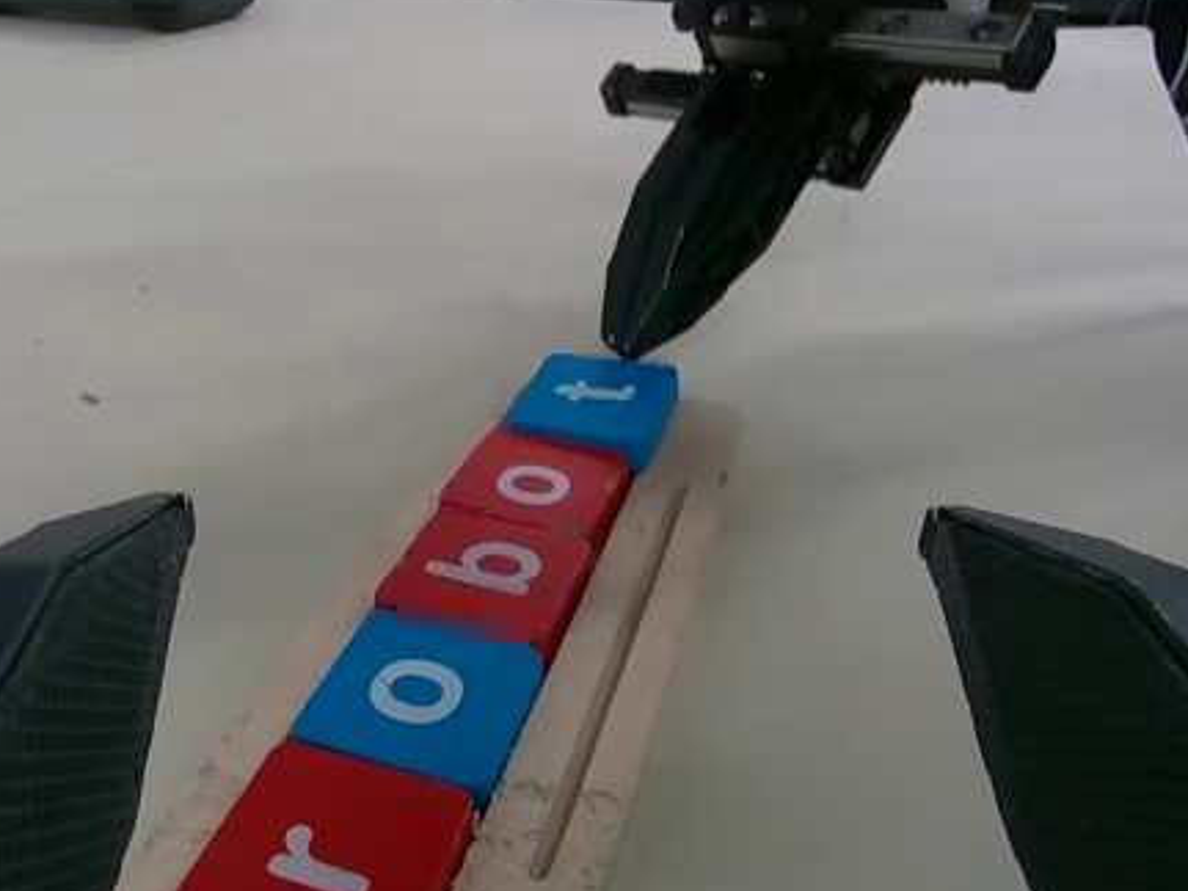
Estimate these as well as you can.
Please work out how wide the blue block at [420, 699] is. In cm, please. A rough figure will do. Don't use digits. Three centimetres.
